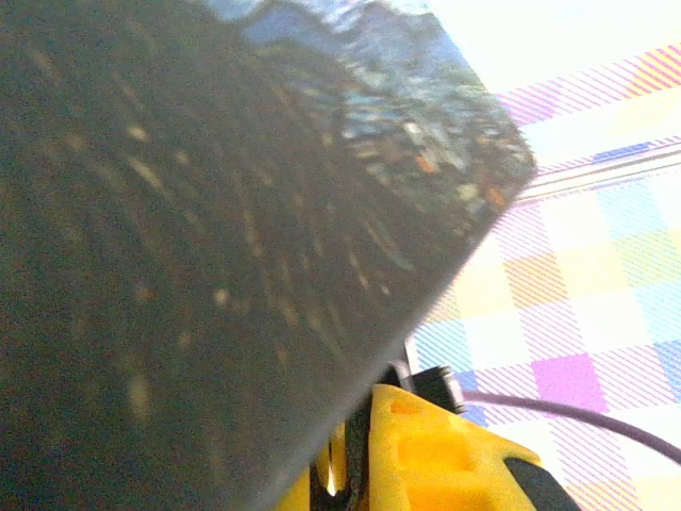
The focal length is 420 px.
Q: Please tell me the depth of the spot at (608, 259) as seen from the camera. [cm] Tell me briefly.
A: Looks like 68.7 cm.
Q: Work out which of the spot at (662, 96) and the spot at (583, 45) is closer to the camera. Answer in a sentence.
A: The closer one is the spot at (583, 45).
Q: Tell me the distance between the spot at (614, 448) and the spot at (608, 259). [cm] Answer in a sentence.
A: It comes to 29.2 cm.
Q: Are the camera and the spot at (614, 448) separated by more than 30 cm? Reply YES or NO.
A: YES
